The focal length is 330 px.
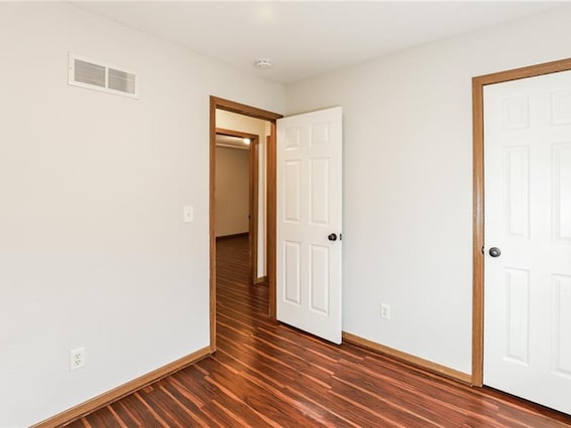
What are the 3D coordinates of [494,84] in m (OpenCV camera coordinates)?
(1.37, -0.85, 2.08)

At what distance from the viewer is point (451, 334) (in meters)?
2.31

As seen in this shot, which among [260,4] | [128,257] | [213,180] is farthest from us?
[213,180]

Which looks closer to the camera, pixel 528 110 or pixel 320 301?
pixel 528 110

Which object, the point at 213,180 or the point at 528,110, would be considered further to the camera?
the point at 213,180

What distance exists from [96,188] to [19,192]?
1.21ft

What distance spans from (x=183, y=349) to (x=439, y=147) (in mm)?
2468

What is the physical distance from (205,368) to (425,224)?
2.00 meters

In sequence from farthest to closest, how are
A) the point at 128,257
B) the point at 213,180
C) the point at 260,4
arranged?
1. the point at 213,180
2. the point at 128,257
3. the point at 260,4

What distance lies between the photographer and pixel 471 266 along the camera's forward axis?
220 centimetres

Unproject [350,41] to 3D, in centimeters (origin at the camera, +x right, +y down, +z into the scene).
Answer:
(47, -125, 235)

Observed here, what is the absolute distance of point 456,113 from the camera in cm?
224

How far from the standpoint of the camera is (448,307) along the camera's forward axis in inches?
91.3

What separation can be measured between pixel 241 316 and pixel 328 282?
114 centimetres

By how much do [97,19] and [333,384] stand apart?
281 cm

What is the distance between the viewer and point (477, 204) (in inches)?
85.1

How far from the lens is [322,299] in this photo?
300cm

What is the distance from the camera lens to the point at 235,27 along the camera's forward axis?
217 cm

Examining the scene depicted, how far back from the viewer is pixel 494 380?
2.13 m

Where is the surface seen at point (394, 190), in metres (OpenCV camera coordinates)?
(0.88, -0.19, 2.58)

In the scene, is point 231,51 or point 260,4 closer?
point 260,4

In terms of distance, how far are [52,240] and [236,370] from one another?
1511 millimetres

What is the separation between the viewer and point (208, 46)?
2.47 meters
